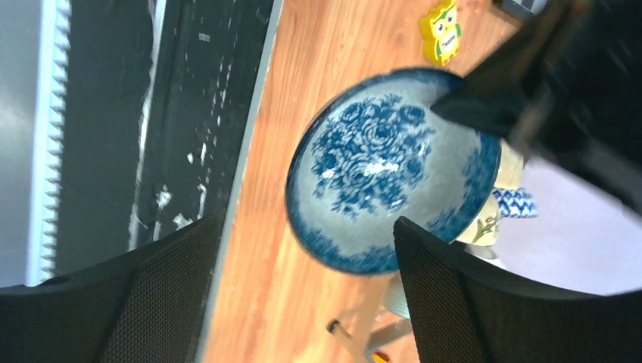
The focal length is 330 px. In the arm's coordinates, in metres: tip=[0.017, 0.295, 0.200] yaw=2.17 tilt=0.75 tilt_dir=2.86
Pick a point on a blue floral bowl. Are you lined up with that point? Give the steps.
Blue floral bowl: pixel (388, 162)
Spot straight below the gripper: (284, 206)
Gap right in the picture ≈ 0.074 m
Gap up in the picture ≈ 0.007 m
Picture right, in the arm's axes = (cos(yaw), sin(yaw)) = (cos(2.17), sin(2.17)) = (-0.564, 0.826)
Picture up, in the arm's axes = (-sin(yaw), cos(yaw)) = (-0.826, -0.564)
Move = gap right * picture right + gap up * picture up = 0.074 * (-0.564, 0.826) + 0.007 * (-0.826, -0.564) = (-0.048, 0.057) m
New position = tip + move = (0.017, 0.295) + (-0.048, 0.057) = (-0.031, 0.352) m
Length of the move = sqrt((-0.048)^2 + 0.057^2) = 0.075 m
Lined up (within 0.02 m)? 0.075 >= 0.02, so no
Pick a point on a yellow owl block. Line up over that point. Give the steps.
Yellow owl block: pixel (440, 28)
Spot straight below the gripper: (284, 206)
Gap right in the picture ≈ 0.307 m
Gap up in the picture ≈ 0.087 m
Picture right, in the arm's axes = (cos(yaw), sin(yaw)) = (cos(2.17), sin(2.17)) = (-0.564, 0.826)
Picture up, in the arm's axes = (-sin(yaw), cos(yaw)) = (-0.826, -0.564)
Move = gap right * picture right + gap up * picture up = 0.307 * (-0.564, 0.826) + 0.087 * (-0.826, -0.564) = (-0.245, 0.205) m
New position = tip + move = (0.017, 0.295) + (-0.245, 0.205) = (-0.228, 0.500) m
Length of the move = sqrt((-0.245)^2 + 0.205^2) = 0.319 m
Lined up before the move (within 0.02 m)? 0.319 >= 0.02, so no
